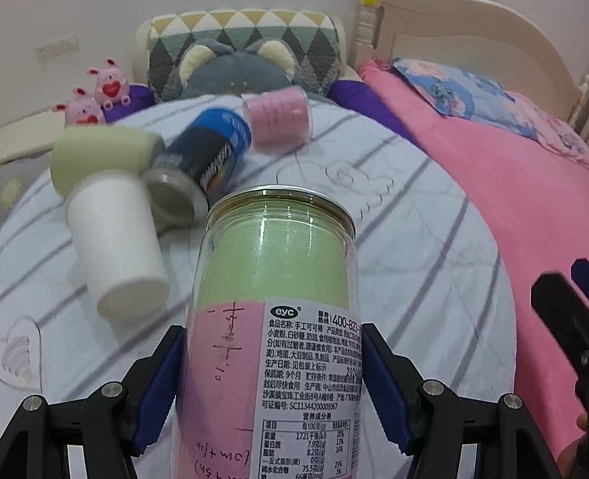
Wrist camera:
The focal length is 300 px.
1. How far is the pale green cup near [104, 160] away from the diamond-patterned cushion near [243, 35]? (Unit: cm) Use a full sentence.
The real-world distance between the pale green cup near [104, 160] and the diamond-patterned cushion near [243, 35] is approximately 85.9 centimeters.
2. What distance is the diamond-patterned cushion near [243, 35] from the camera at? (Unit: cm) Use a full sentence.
The distance from the camera to the diamond-patterned cushion near [243, 35] is 81.2 centimeters.
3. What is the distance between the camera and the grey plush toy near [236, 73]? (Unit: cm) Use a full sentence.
The scene depth at the grey plush toy near [236, 73] is 76.9 centimeters.
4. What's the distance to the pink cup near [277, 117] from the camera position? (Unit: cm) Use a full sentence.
In this image, the depth of the pink cup near [277, 117] is roughly 30.2 centimeters.
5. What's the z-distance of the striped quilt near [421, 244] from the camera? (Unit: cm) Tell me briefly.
The striped quilt near [421, 244] sits 25.3 centimeters from the camera.
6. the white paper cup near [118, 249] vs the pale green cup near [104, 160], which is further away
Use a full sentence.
Of the white paper cup near [118, 249] and the pale green cup near [104, 160], the more distant from the viewpoint is the pale green cup.
